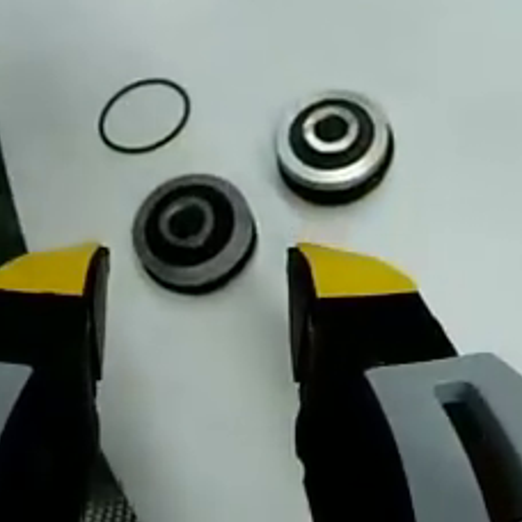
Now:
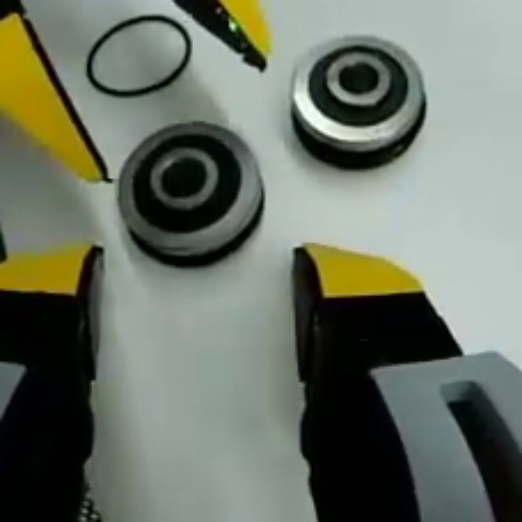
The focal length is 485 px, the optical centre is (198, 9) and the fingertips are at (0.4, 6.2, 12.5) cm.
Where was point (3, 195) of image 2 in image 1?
[31, 240]
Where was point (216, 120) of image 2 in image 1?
[212, 171]
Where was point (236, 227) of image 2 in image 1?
[233, 259]
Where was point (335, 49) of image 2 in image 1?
[311, 103]
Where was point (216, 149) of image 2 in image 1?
[213, 196]
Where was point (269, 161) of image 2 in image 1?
[259, 202]
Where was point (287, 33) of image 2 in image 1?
[270, 85]
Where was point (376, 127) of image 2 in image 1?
[349, 168]
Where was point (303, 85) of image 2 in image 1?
[284, 137]
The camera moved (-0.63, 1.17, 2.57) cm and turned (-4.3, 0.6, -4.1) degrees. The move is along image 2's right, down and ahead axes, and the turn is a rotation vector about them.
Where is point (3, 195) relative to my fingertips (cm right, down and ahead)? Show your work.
In image 1: (31, 240)
Lens distortion: too large to triangulate
Depth ≈ 15.9 cm
Right of the camera ≈ -7.2 cm
Down from the camera ≈ 6.8 cm
Offset = (right, down, depth) - fingertips = (-7.2, 6.8, 15.9) - (0.4, 6.2, 12.5) = (-7.6, 0.6, 3.4) cm
Between the fingers? no
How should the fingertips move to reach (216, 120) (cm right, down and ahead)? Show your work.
In image 1: (212, 171)
Lens distortion: small
With the camera's turn undone = (212, 171) rotated by (4.3, -0.6, 4.1) degrees = (197, 132)
Disparity in x = 197 - 216 = -19 px
Pixels from centre = 197 - 198 = -1 px
Depth = (focal length · move right - pixels from centre · move ahead) / disparity = (485 · (-0.63) - (-1) · 2.57) / (-19) = (-305.55 - (-2.57)) / (-19) = -302.98 / (-19) = 15.9 cm
Right of the camera = (x - centre x) · depth / focal length = (216 - 198) · 15.9 / 485 = 0.6 cm
Down from the camera = (y - centre y) · depth / focal length = (120 - 9) · 15.9 / 485 = 3.6 cm
Offset = (right, down, depth) - fingertips = (0.6, 3.6, 15.9) - (0.4, 6.2, 12.5) = (0.2, -2.6, 3.4) cm
Between the fingers? no
